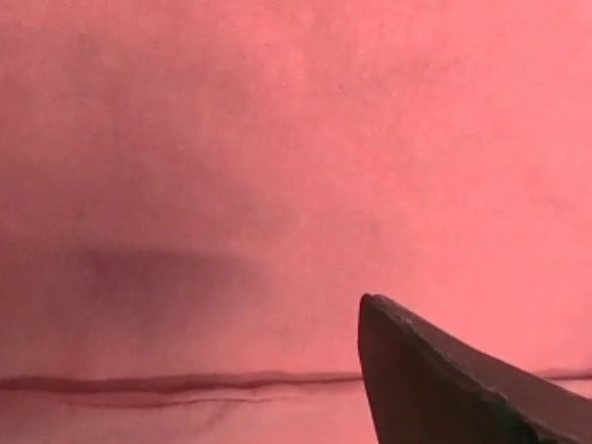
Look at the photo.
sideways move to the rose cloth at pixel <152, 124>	Left by 0.2 cm
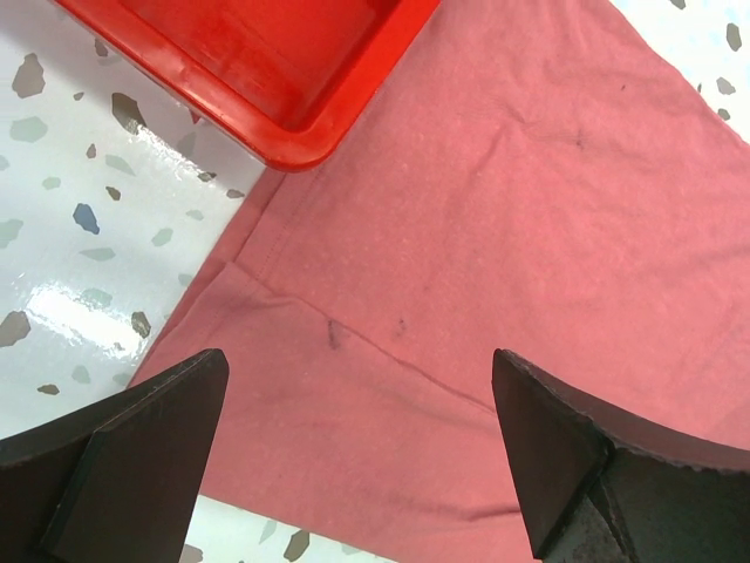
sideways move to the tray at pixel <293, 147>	Left by 2.5 cm
